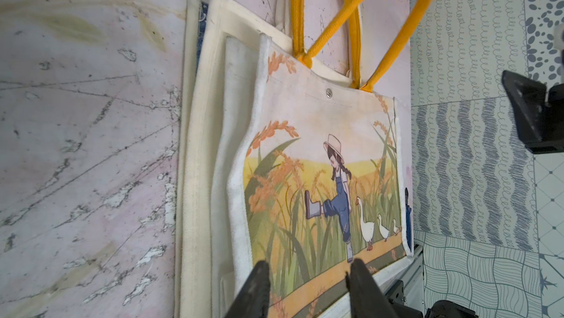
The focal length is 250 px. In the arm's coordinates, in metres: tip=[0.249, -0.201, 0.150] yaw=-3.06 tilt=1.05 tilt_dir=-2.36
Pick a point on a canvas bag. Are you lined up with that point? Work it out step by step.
Canvas bag: at (306, 220)
Where the gripper would land if lowered straight down: (156, 226)
Offset right in the image ≈ 0.119 m
Offset up in the image ≈ -0.011 m (measured in the arm's xy plane; from this camera angle, the point appears above the landing spot)
Image right, in the arm's axes = (cos(yaw), sin(yaw)) = (cos(-3.06), sin(-3.06)) = (-0.997, -0.082)
Image up, in the arm's axes = (-sin(yaw), cos(yaw)) = (0.082, -0.997)
Move = offset right * image right + offset up * image up = 0.119 * (-0.997, -0.082) + (-0.011) * (0.082, -0.997) = (-0.120, 0.001) m
Target = tip + move = (0.249, -0.201) + (-0.120, 0.001) = (0.129, -0.200) m
Length of the move = sqrt((-0.120)^2 + 0.001^2) = 0.120 m
Lined up (within 0.02 m)? 0.120 >= 0.02, so no
